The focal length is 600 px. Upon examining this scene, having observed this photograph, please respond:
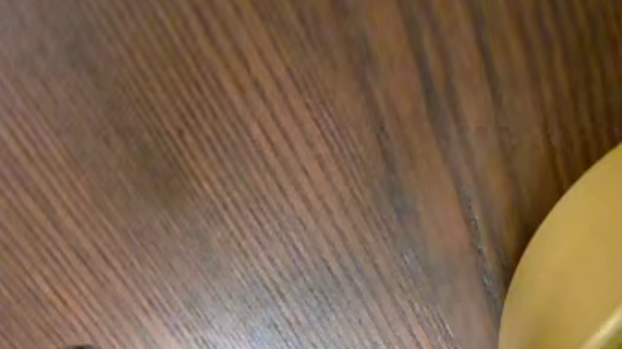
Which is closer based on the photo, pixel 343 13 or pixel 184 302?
pixel 343 13

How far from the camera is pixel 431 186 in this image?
110 millimetres

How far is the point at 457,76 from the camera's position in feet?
0.333

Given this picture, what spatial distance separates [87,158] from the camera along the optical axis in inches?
4.43

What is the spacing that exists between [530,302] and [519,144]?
2.9 centimetres

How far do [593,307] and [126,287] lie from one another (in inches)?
3.46

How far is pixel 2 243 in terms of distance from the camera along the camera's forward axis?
0.121m

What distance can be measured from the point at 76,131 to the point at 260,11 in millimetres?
40

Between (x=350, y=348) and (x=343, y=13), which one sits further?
(x=350, y=348)

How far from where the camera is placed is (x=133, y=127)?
0.359ft

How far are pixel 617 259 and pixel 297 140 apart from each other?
5.6cm

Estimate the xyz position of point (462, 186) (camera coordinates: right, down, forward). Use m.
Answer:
(0.028, 0.002, 0.109)

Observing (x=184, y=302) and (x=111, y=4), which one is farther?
(x=184, y=302)

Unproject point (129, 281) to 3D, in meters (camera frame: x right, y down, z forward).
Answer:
(-0.036, 0.021, 0.122)

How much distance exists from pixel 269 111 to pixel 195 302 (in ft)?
0.143

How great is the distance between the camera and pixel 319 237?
11.6 cm

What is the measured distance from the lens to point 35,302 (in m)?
0.126

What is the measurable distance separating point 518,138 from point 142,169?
69mm

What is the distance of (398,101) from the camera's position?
104 millimetres

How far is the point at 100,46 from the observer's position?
104 mm

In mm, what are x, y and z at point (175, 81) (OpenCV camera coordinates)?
(-23, -16, 106)
